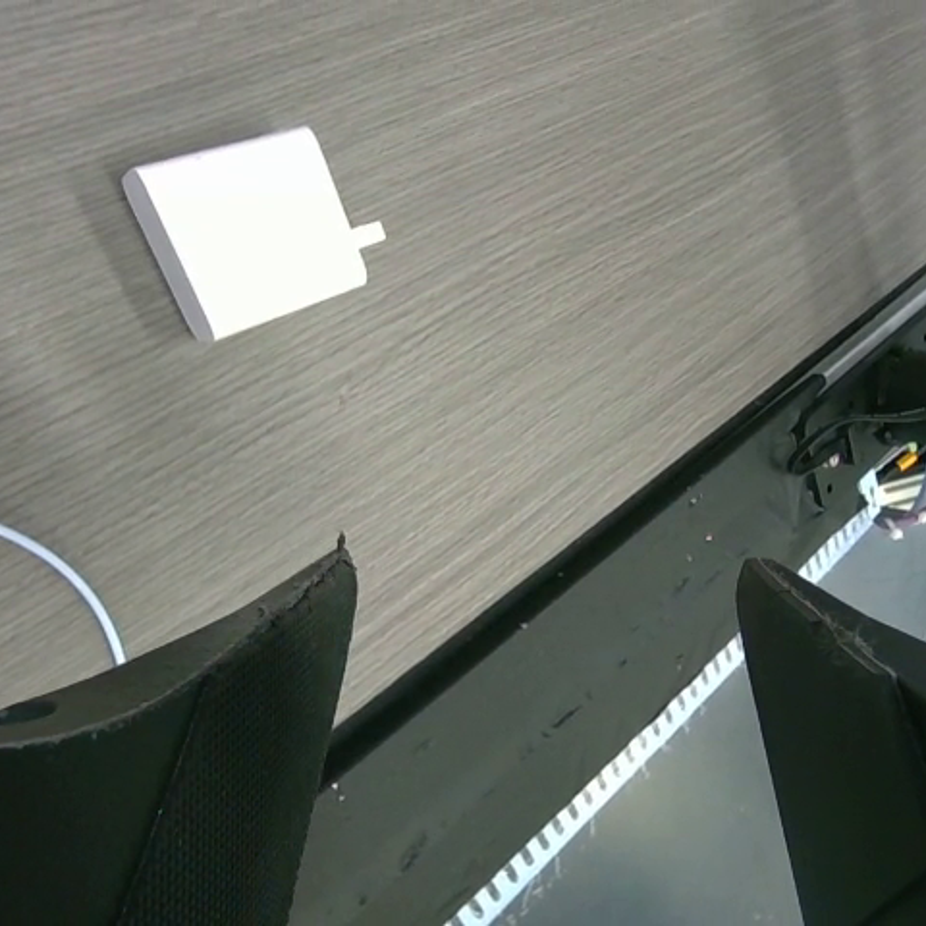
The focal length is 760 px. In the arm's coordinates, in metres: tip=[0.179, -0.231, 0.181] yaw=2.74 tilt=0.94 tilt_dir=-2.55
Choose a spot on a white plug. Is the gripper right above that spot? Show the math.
White plug: pixel (244, 220)
Where the gripper would land: (280, 465)
Gap right in the image ≈ -0.018 m
Gap up in the image ≈ 0.081 m
Image right, in the arm's axes = (cos(yaw), sin(yaw)) = (cos(2.74), sin(2.74)) = (-0.920, 0.391)
Image up, in the arm's axes = (-sin(yaw), cos(yaw)) = (-0.391, -0.920)
Move = gap right * image right + gap up * image up = -0.018 * (-0.920, 0.391) + 0.081 * (-0.391, -0.920) = (-0.015, -0.082) m
Target = tip + move = (0.179, -0.231) + (-0.015, -0.082) = (0.164, -0.313) m
Length of the move = sqrt((-0.015)^2 + (-0.082)^2) = 0.083 m
Lined up (within 0.02 m)? 0.083 >= 0.02, so no
